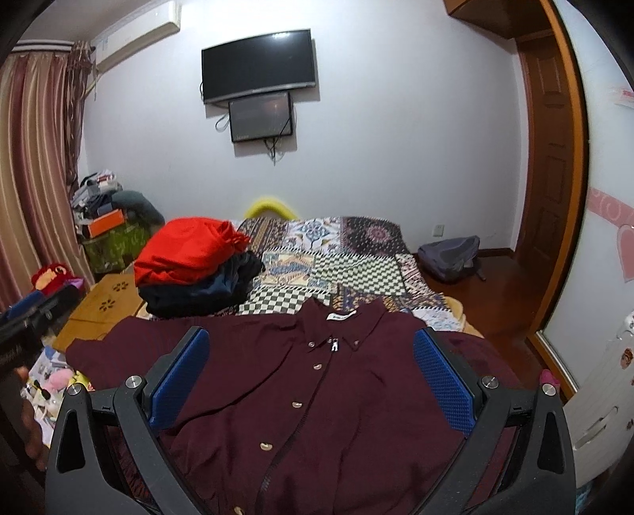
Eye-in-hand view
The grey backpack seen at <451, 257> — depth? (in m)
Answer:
1.410 m.
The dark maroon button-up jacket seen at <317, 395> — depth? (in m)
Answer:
0.297 m.
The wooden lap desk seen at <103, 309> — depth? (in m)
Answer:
0.674 m.
